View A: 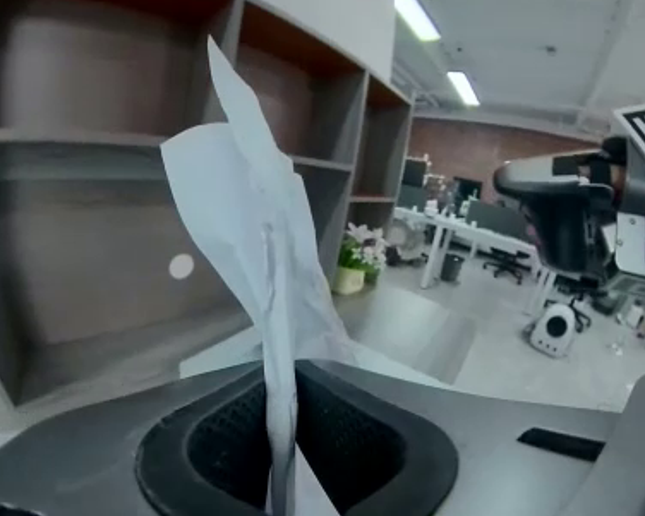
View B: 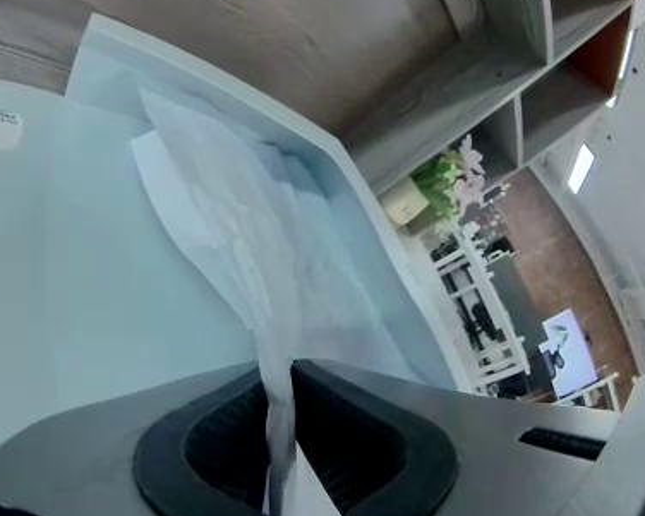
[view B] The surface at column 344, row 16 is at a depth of 10 inches.
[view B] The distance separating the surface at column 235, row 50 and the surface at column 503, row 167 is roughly 22 inches.
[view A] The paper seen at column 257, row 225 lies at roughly 4 inches from the camera.
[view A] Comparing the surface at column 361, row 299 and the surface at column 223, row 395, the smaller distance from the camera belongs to the surface at column 223, row 395.
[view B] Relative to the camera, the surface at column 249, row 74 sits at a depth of 11 inches.
